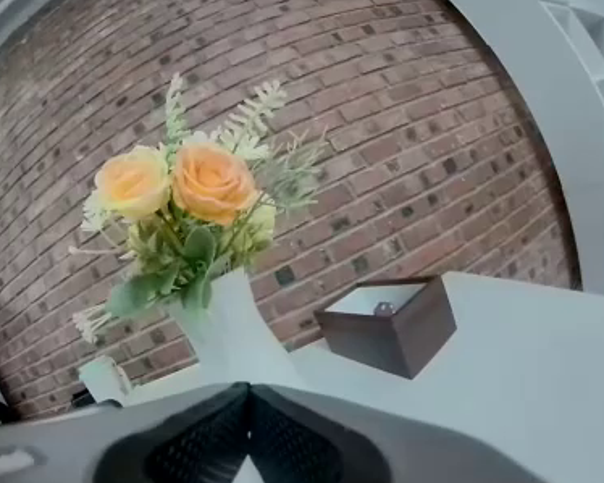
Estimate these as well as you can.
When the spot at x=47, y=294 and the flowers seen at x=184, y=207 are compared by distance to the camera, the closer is the flowers seen at x=184, y=207.
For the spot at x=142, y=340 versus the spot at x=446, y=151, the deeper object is the spot at x=446, y=151.
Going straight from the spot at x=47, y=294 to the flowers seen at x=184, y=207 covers 83.3cm.
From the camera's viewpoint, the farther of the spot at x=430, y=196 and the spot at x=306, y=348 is the spot at x=430, y=196.
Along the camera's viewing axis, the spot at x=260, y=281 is 58.3cm out.
